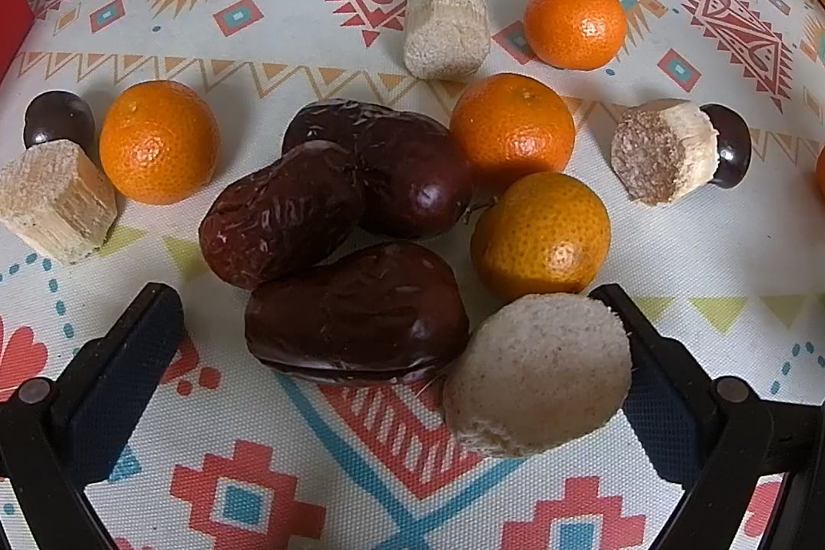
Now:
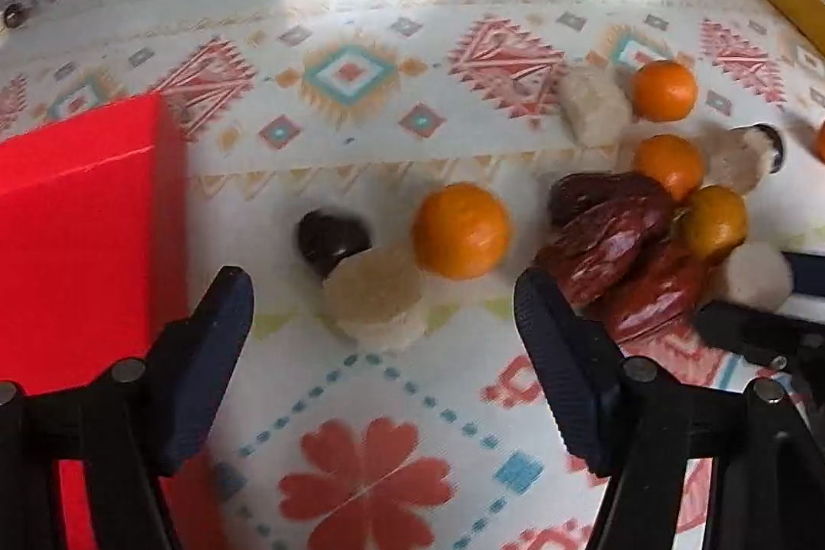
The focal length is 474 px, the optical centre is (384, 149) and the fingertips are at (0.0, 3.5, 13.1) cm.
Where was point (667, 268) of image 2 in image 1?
[364, 283]
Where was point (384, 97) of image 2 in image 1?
out of view
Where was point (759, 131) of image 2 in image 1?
[702, 114]
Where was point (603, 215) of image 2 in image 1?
[279, 164]
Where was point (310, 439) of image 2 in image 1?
out of view
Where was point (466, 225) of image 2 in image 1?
[125, 132]
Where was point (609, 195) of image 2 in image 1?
[331, 139]
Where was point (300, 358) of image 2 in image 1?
[2, 243]
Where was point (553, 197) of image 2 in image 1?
[290, 128]
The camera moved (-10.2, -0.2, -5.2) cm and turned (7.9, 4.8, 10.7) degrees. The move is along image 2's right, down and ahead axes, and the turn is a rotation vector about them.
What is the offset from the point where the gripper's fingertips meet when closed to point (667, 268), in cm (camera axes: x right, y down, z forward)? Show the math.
Same point in image 1: (364, 283)
Lens distortion: too large to triangulate
Depth ≈ 13.9 cm
Right of the camera ≈ 9.8 cm
Down from the camera ≈ 4.1 cm
Offset = (right, down, depth) - fingertips = (9.8, 4.1, 13.9) - (0.0, 3.5, 13.1) = (9.8, 0.6, 0.8) cm
Is that point where the fingertips would close? no
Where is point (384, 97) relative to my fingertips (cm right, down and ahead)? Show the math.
Same point in image 1: out of view, so can't triangulate
Depth ≈ 25.0 cm
Right of the camera = (x - centre x) × depth / focal length = (384 - 384) × 25.0 / 474 = 0.0 cm
Down from the camera = (y - centre y) × depth / focal length = (97 - 149) × 25.0 / 474 = -2.7 cm
Offset = (right, down, depth) - fingertips = (0.0, -2.7, 25.0) - (0.0, 3.5, 13.1) = (0.0, -6.2, 11.9) cm
Is that point where the fingertips would close? no
